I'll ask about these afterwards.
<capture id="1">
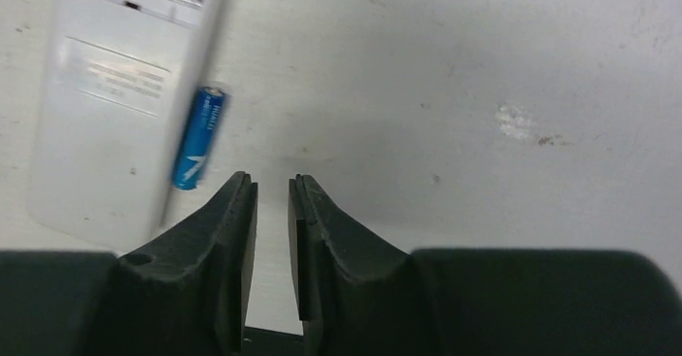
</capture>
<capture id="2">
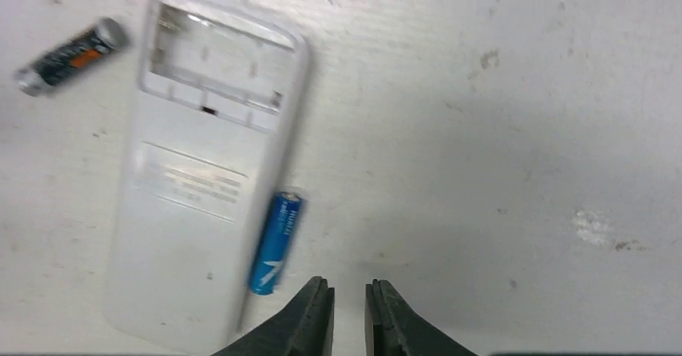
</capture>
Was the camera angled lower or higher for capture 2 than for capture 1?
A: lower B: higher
B
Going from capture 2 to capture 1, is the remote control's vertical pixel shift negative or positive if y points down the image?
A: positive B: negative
B
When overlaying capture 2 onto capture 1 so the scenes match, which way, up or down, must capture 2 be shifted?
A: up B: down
A
